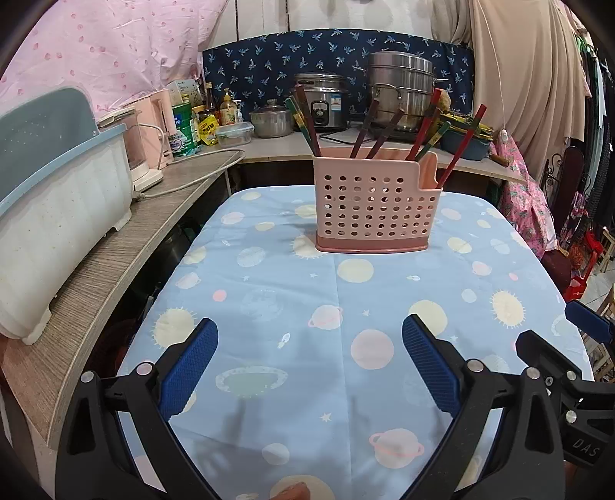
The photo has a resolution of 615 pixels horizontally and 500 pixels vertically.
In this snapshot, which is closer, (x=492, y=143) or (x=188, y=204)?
(x=188, y=204)

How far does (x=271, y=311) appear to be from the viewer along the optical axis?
279 millimetres

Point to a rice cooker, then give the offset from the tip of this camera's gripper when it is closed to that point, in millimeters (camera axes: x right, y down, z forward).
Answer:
(323,102), offset (61, -616, 677)

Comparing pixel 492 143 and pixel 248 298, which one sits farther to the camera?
pixel 492 143

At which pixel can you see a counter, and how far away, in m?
[277, 148], 0.732 m

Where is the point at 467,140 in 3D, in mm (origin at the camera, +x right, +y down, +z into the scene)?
(206, -140, 231)

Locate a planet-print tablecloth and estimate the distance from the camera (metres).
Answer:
(308,308), 0.282 metres

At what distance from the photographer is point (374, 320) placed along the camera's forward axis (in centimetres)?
26.1

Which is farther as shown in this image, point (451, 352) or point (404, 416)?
point (404, 416)

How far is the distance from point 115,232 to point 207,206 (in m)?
0.365

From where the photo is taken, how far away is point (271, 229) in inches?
16.40

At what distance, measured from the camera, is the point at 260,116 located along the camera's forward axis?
2.653 ft

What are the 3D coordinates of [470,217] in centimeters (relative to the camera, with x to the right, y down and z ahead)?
(35.3, -6.8, 42.4)

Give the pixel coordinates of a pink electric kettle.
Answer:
(158, 127)

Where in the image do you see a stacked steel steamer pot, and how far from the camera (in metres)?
[400,90], 0.667 metres

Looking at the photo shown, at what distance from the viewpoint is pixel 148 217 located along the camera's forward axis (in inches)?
14.14

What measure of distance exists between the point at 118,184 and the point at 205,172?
24.5 centimetres

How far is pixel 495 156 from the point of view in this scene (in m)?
0.739

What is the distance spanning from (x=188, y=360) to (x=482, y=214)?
0.597 meters

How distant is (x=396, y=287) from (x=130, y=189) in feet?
1.558

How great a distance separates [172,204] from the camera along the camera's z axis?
393 mm

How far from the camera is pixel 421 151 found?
25.6 cm
